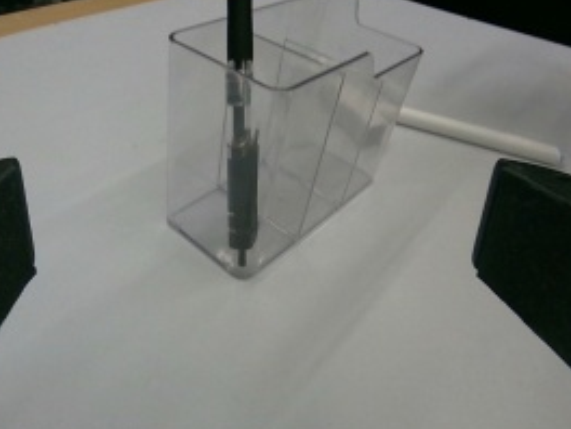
Operator: how far between pixel (483, 118) and the black pen at (236, 100)
(A) 28.6cm (B) 41.0cm (C) 58.7cm (D) 84.2cm
Robot: A
Operator: how far between pixel (284, 222) and pixel (379, 302)
(A) 2.7cm (B) 5.9cm (C) 28.1cm (D) 12.9cm
Robot: B
Operator: how far between pixel (76, 154) and pixel (381, 191)
(A) 38.2cm (B) 19.0cm (C) 76.7cm (D) 9.5cm
Robot: B
Operator: how far between pixel (104, 308) and pixel (455, 395)
(A) 56.5cm (B) 23.4cm (C) 15.0cm (D) 36.3cm
Robot: C
